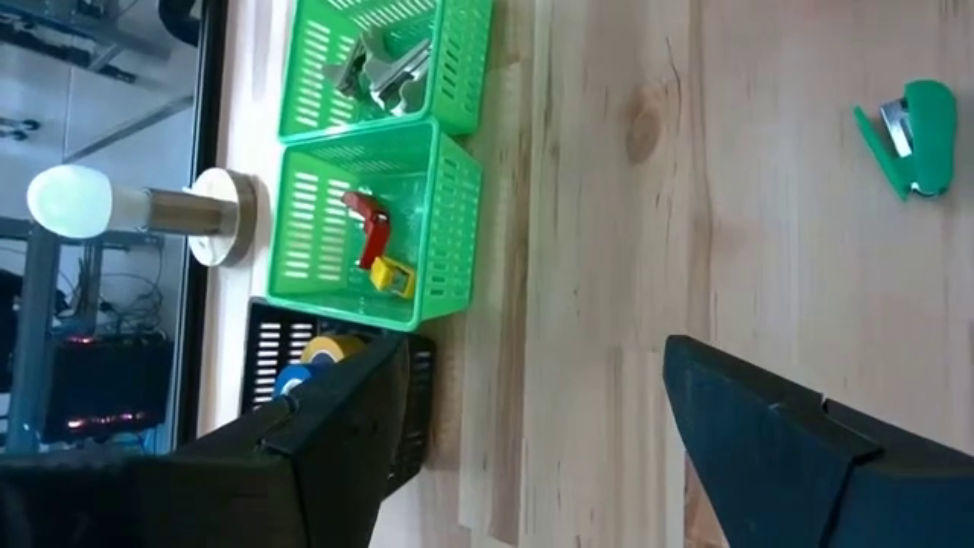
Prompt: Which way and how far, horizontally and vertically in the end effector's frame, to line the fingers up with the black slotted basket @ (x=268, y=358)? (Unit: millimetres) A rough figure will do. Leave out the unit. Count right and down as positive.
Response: (-178, 128)

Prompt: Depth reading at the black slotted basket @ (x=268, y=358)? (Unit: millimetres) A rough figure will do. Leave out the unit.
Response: 370

